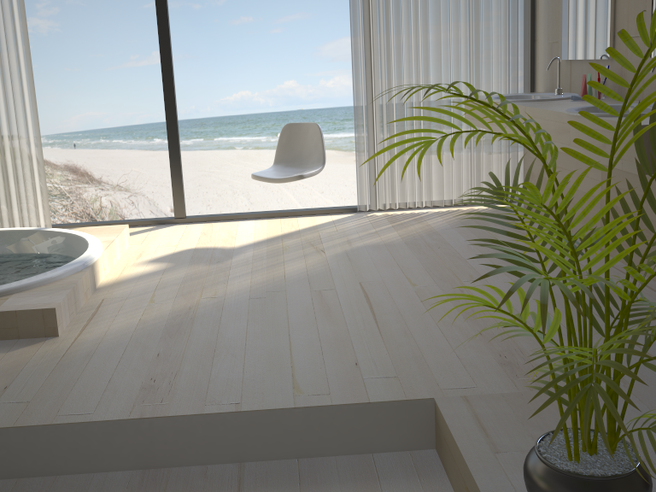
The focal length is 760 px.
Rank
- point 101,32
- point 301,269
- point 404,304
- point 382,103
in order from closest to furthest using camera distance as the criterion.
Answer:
point 404,304 → point 301,269 → point 382,103 → point 101,32

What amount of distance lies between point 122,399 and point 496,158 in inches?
136

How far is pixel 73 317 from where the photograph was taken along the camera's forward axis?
333 cm

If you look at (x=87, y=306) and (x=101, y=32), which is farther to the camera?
(x=101, y=32)

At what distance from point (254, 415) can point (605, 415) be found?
1038 mm

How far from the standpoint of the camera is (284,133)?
4.89 m

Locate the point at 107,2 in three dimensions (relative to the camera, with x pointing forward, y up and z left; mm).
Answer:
(14130, 4666, 4225)

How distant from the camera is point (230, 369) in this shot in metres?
2.69

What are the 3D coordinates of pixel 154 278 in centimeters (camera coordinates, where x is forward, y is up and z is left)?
(389, -17, 90)

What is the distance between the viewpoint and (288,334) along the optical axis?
9.88ft

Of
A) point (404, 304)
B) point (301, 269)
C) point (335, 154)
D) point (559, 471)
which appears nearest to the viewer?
point (559, 471)

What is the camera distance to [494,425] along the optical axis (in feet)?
7.28

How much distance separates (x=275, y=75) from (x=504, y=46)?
10.5 metres

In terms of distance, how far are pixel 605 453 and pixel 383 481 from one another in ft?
2.63

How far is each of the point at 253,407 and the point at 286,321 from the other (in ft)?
2.60

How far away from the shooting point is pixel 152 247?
4.58 m

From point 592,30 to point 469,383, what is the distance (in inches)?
99.5

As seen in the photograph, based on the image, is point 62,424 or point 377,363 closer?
point 62,424

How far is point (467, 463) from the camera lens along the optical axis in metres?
2.03

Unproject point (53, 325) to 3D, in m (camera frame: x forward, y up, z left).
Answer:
(3.09, -0.33, 1.13)

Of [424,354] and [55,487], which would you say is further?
[424,354]

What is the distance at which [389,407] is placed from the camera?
2.40 metres

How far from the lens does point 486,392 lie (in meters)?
2.43
